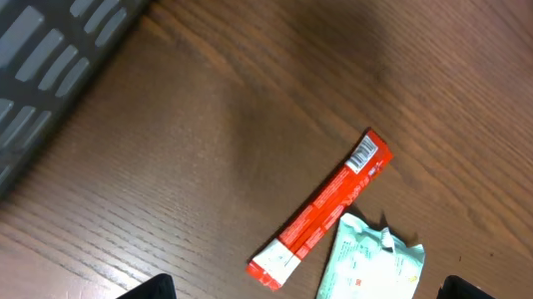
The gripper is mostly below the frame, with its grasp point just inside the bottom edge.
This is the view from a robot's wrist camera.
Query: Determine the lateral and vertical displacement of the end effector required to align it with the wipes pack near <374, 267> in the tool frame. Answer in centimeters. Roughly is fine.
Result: The gripper should go 6 cm right and 10 cm down.
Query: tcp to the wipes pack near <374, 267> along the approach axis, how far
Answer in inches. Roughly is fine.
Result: 5 in along the approach axis.
